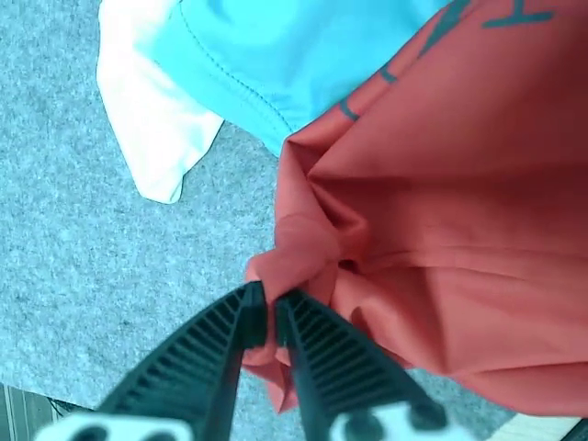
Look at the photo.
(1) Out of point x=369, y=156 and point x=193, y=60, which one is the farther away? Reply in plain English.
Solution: Point x=193, y=60, it's more distant.
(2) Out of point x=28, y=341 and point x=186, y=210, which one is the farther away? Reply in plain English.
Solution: Point x=28, y=341, it's more distant.
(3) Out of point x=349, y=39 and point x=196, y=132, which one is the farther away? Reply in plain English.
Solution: Point x=196, y=132, it's more distant.
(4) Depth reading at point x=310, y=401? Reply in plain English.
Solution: It's roughly 0.086 m from the lens.
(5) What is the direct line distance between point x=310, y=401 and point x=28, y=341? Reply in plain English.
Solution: 0.341 m or so.
